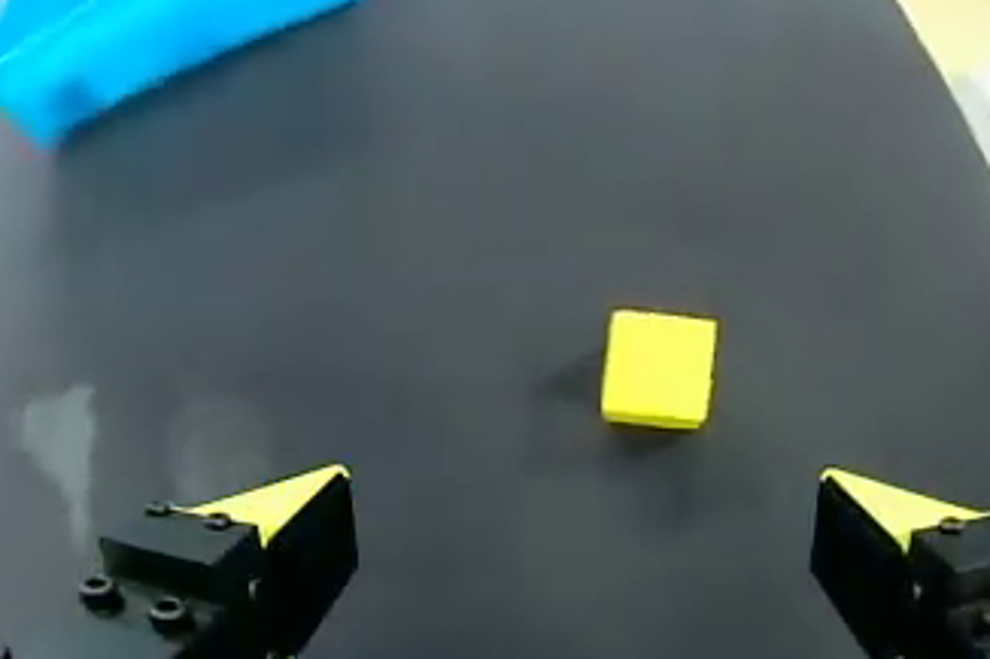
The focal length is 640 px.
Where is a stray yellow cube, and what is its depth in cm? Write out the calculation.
Pixel: (657, 384)
Edges: (653, 427), (665, 313)
Apparent size = √((665 - 653)² + (427 - 313)²) = 115 px
Actual size ≈ 3.4 cm
Distance from the camera = focal length × actual size / apparent size = 640 × 3.4 / 115 = 18.9 cm
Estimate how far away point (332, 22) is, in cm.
28.6
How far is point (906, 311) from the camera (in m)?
0.211
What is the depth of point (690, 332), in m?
0.187
